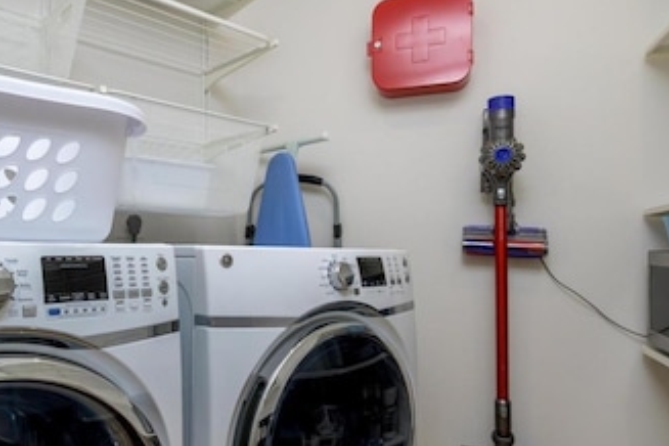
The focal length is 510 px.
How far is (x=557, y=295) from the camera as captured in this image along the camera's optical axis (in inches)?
71.0

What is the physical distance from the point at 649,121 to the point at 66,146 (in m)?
1.70

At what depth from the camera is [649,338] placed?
1729 mm

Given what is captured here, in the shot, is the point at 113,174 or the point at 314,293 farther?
the point at 314,293

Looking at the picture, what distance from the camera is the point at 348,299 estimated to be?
114cm

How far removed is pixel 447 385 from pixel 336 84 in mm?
1145

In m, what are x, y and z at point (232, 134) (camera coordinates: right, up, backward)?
(-0.31, 0.26, -1.49)

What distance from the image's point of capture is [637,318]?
1.77 m

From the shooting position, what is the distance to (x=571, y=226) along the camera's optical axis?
5.93 ft

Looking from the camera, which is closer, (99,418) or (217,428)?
(99,418)

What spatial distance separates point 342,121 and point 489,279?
0.76m

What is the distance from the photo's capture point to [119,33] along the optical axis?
4.85 ft

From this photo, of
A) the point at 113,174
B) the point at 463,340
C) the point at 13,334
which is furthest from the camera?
the point at 463,340

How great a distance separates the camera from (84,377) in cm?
66

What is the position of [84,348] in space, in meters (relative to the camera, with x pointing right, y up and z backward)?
(-0.37, -0.18, -0.68)

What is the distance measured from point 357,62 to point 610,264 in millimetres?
1070

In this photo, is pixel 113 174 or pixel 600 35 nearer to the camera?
pixel 113 174

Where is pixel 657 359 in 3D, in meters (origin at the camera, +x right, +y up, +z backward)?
(0.87, -0.39, -1.62)

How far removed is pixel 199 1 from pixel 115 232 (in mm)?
858

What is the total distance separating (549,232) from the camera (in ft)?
5.97

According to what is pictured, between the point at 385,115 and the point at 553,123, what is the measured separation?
0.53 m

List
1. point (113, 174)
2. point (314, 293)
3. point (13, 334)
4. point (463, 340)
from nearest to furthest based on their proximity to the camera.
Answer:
point (13, 334) → point (113, 174) → point (314, 293) → point (463, 340)

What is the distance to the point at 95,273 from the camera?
0.72m
